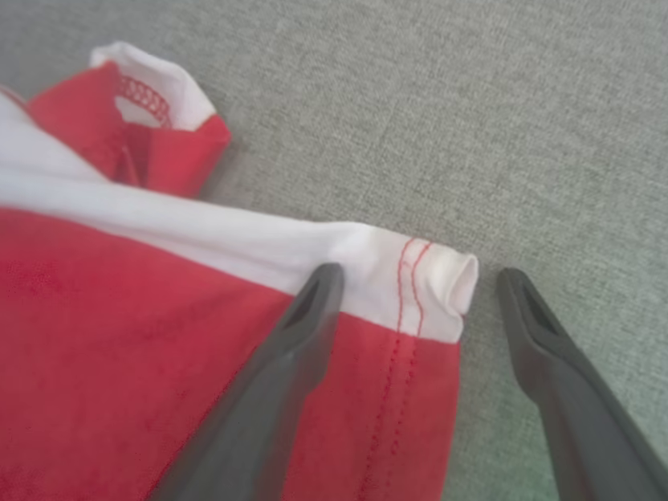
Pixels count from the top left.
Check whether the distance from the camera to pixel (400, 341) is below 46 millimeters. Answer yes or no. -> no
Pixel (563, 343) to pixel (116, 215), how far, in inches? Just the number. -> 4.2
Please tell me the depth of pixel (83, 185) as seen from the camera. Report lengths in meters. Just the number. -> 0.108
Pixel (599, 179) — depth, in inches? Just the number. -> 3.7
